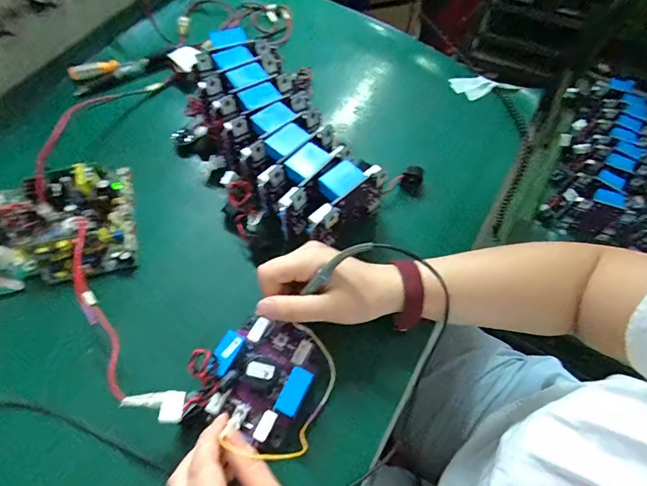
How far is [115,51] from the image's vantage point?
529 millimetres

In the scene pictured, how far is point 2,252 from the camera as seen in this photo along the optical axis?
362 mm

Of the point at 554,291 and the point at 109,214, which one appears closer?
the point at 554,291

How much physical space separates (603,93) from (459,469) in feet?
2.464

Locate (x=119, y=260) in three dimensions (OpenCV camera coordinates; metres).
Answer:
(-0.202, 0.018, 0.387)

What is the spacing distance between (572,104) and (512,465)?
774 millimetres

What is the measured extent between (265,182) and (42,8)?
1.146ft

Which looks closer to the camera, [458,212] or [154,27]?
[154,27]

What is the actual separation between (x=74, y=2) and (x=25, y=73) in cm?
10.3

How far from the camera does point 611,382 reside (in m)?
0.296

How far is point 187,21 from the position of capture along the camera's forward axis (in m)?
0.558

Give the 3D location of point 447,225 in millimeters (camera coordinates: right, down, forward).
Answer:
(241, -35, 762)

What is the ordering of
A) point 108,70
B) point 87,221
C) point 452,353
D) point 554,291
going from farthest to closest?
point 452,353 > point 108,70 > point 87,221 > point 554,291

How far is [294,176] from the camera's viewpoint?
361 millimetres

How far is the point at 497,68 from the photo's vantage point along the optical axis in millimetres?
1704

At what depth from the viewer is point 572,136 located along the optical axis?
2.451 ft

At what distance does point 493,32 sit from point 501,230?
3.525 ft

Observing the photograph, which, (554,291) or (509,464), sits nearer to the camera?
(509,464)

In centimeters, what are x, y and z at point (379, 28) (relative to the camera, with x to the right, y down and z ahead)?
(8.4, -32.2, 58.9)

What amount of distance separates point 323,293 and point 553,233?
1.855 feet

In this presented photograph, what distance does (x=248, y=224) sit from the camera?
0.392 meters

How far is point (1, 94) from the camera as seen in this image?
452mm

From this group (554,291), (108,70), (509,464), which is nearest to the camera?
(509,464)
